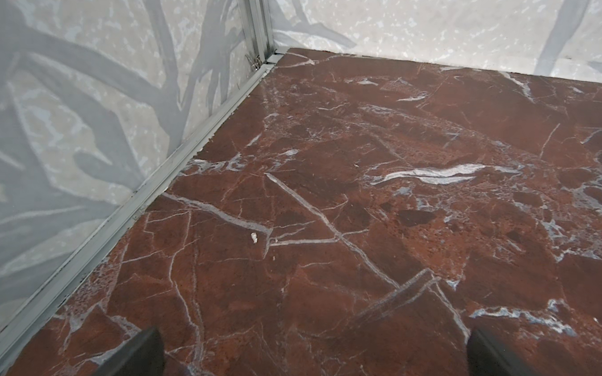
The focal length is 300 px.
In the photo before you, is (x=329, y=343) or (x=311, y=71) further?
(x=311, y=71)

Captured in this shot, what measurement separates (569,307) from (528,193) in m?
0.086

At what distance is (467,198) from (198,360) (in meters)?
0.213

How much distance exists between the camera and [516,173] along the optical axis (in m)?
0.241

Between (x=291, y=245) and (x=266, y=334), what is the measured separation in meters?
0.058

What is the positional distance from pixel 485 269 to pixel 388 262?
2.45 inches

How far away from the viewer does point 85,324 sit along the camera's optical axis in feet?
0.651

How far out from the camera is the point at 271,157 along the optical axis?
28.4cm

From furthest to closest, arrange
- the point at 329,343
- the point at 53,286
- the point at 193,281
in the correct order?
the point at 53,286 > the point at 193,281 > the point at 329,343

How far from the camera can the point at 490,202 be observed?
0.225 meters

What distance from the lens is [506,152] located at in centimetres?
25.7

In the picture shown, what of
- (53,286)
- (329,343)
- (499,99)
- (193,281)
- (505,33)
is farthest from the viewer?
(505,33)

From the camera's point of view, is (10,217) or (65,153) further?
(65,153)

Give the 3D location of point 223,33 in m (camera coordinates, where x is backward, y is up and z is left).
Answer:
(-0.414, 0.201, 0.106)

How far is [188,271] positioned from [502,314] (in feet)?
0.661

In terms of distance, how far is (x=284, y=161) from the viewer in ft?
0.915

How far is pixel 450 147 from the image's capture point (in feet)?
0.880

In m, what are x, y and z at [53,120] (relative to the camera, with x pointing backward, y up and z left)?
(-0.257, 0.053, 0.203)

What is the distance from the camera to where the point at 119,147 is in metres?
0.315

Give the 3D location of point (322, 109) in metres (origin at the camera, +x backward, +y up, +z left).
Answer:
(-0.328, 0.082, -0.024)

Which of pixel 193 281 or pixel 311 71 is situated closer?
pixel 193 281

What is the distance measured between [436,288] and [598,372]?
0.083m

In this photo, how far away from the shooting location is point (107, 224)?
12.37 inches
